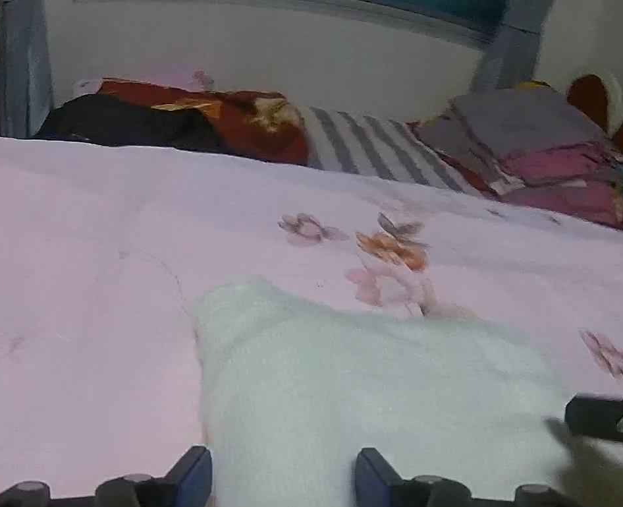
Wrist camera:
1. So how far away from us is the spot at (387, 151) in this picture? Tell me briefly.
The spot at (387, 151) is at a depth of 155.5 cm.
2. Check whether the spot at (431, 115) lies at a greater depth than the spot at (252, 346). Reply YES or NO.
YES
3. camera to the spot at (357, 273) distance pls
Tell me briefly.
The spot at (357, 273) appears at a camera distance of 33.7 cm.
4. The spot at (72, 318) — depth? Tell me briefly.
Measured from the camera, the spot at (72, 318) is 24.6 cm away.
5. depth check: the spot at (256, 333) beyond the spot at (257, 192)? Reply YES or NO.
NO
